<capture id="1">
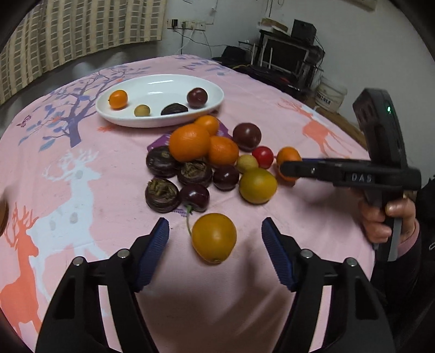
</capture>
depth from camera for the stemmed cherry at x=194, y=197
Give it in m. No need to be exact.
0.15

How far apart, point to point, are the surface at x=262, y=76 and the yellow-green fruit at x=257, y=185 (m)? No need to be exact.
1.10

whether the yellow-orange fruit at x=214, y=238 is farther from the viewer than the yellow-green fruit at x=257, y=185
no

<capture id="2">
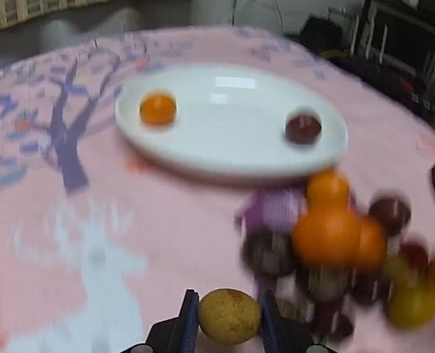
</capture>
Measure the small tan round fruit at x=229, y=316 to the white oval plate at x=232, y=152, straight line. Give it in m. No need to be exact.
0.20

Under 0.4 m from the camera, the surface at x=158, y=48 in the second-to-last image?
no

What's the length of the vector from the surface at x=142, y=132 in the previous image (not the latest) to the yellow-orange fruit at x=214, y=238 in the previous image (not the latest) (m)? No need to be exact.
0.19

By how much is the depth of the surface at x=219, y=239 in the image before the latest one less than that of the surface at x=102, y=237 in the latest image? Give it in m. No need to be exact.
0.08

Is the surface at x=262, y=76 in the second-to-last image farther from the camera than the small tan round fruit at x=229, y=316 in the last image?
yes

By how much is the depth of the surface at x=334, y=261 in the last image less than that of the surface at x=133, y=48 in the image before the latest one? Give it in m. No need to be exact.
0.61

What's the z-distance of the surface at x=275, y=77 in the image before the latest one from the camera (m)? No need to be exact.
0.93

